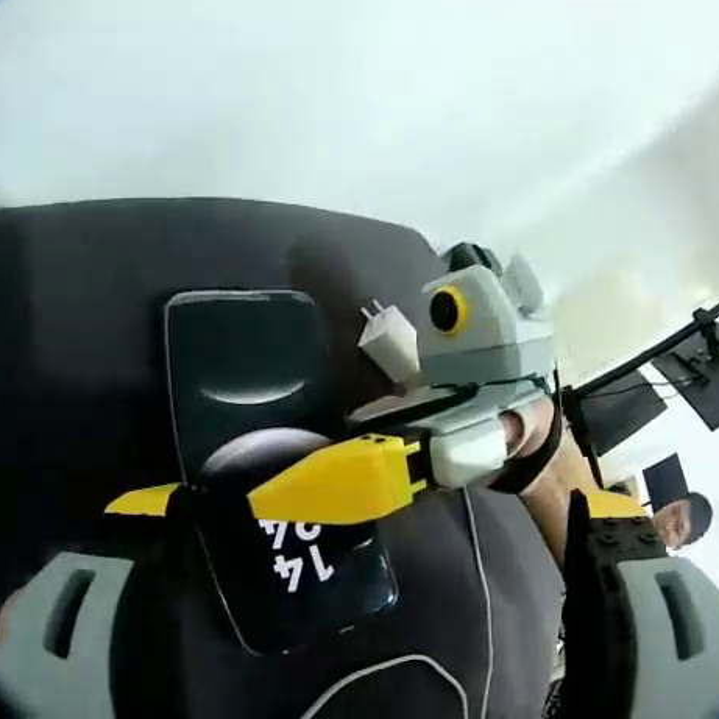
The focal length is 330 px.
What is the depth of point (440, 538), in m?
0.218
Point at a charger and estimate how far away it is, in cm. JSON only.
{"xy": [387, 337], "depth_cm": 24.6}
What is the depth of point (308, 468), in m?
0.099
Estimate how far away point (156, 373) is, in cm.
12.0
